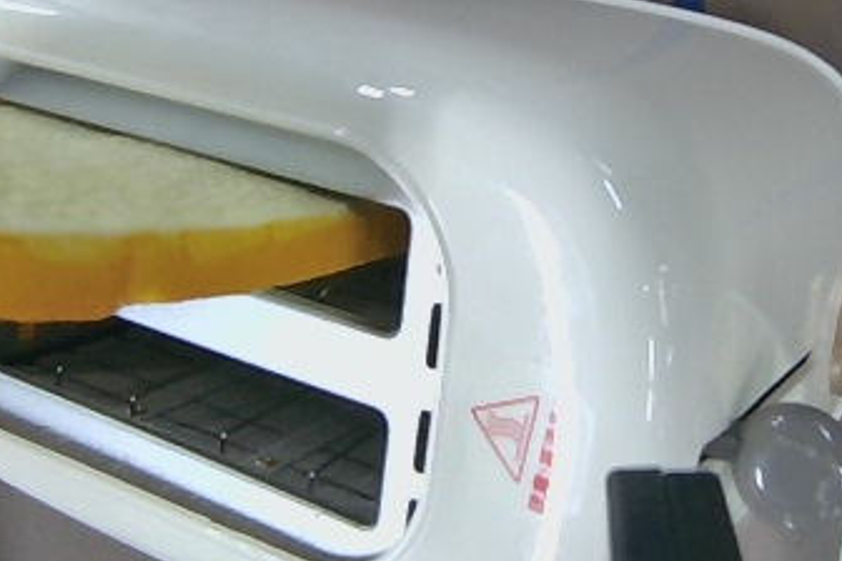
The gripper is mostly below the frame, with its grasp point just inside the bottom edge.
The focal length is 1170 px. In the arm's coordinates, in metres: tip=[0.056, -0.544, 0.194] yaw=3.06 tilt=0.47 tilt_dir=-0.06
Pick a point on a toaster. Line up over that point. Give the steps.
Toaster: pixel (640, 189)
Going straight down, the gripper lands at: (795, 392)
Offset right in the image ≈ -0.024 m
Offset up in the image ≈ 0.039 m
Image right, in the arm's axes = (cos(yaw), sin(yaw)) = (cos(3.06), sin(3.06)) = (-0.997, 0.082)
Image up, in the arm's axes = (-sin(yaw), cos(yaw)) = (-0.082, -0.997)
Move = offset right × image right + offset up × image up = -0.024 × (-0.997, 0.082) + 0.039 × (-0.082, -0.997) = (0.021, -0.041) m
Target = tip + move = (0.056, -0.544) + (0.021, -0.041) = (0.077, -0.585) m
Distance to move = √(0.021² + (-0.041)²) = 0.046 m
Lined up already (within 0.02 m)? 0.046 ≥ 0.02, so no
